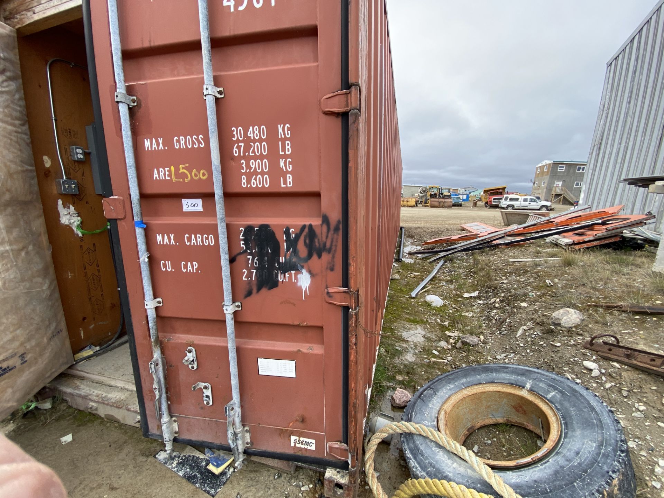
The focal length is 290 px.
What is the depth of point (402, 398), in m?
2.719
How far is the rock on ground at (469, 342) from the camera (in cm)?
376.8
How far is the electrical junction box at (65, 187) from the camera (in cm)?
279.7
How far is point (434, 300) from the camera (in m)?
5.164
